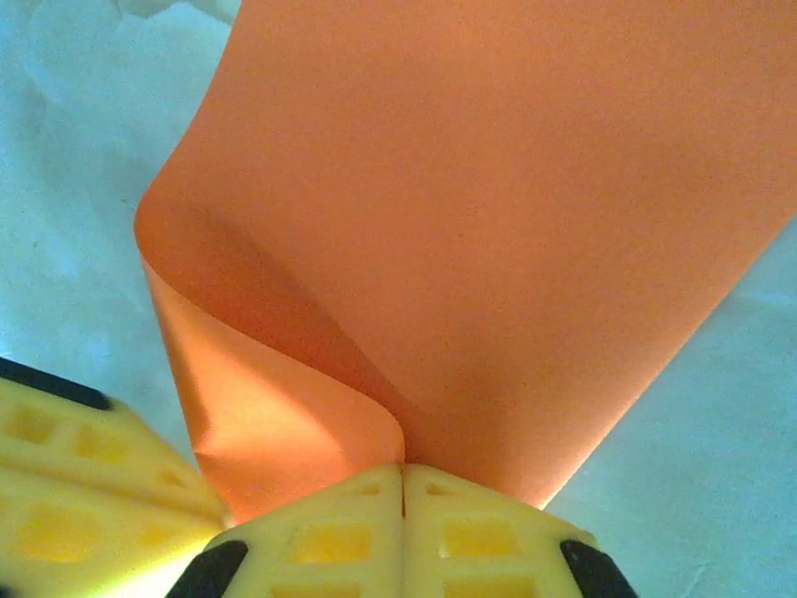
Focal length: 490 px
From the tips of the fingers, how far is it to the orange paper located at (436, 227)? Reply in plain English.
Estimated at 5.0 centimeters.
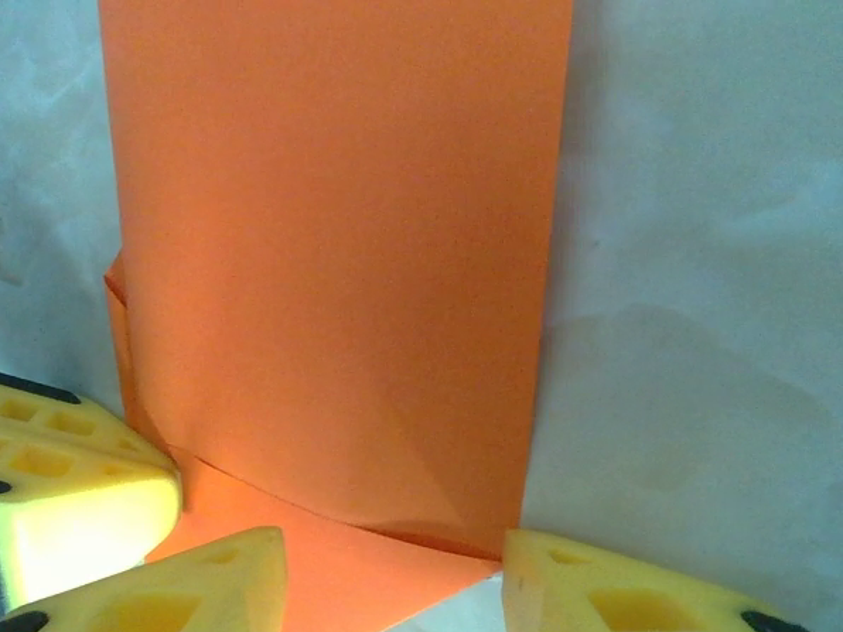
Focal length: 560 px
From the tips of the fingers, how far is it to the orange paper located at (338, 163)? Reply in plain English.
Estimated at 6.6 centimeters.
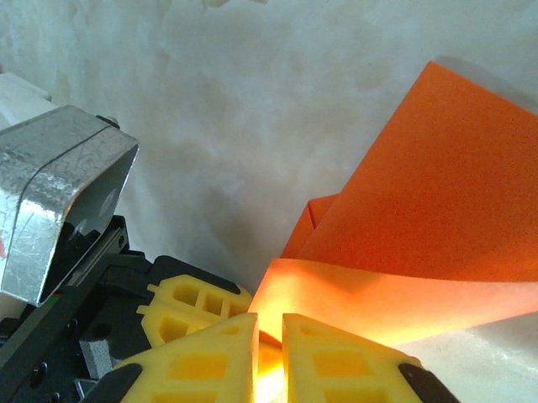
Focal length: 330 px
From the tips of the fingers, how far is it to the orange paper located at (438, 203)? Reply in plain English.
Estimated at 6.0 centimeters.
